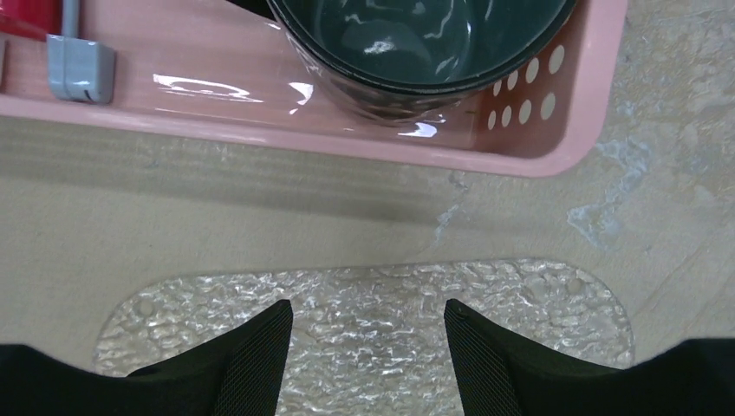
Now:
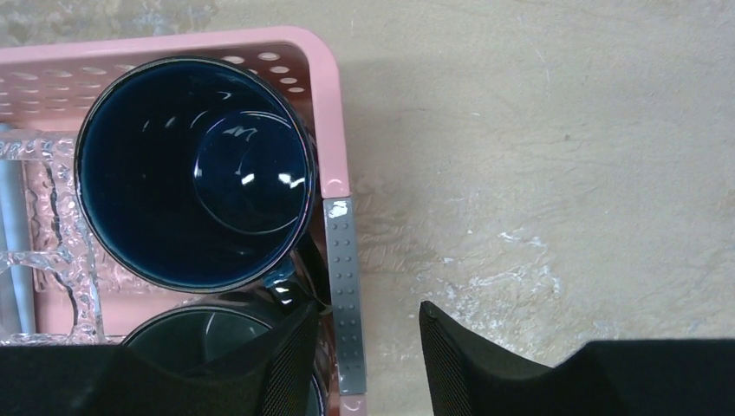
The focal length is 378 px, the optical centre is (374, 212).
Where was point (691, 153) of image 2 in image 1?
out of view
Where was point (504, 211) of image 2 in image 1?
out of view
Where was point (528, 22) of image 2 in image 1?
out of view
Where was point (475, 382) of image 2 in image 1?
on the gripper
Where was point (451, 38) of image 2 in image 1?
out of view
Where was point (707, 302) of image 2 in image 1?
out of view
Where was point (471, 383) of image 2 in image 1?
on the gripper
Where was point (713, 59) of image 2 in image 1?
out of view
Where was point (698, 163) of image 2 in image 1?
out of view
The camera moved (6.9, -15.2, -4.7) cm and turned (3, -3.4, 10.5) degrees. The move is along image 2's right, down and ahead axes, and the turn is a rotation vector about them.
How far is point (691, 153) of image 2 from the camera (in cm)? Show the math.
Same point in image 1: out of view, so can't triangulate
Depth ≈ 21.8 cm
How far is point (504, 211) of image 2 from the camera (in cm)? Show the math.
Same point in image 1: out of view, so can't triangulate
Depth ≈ 22.4 cm
